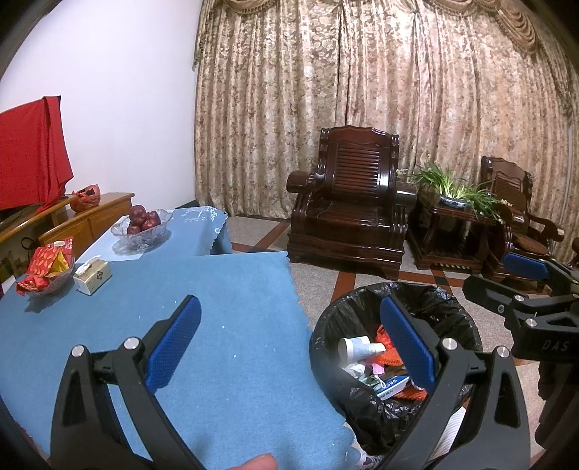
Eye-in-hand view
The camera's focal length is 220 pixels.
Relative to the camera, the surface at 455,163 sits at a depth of 1591 millimeters.
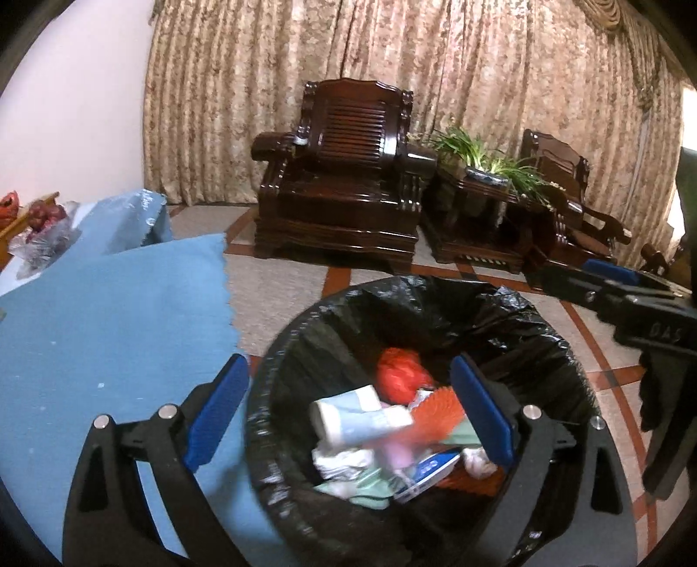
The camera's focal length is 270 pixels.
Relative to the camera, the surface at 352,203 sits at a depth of 1163 millimeters.
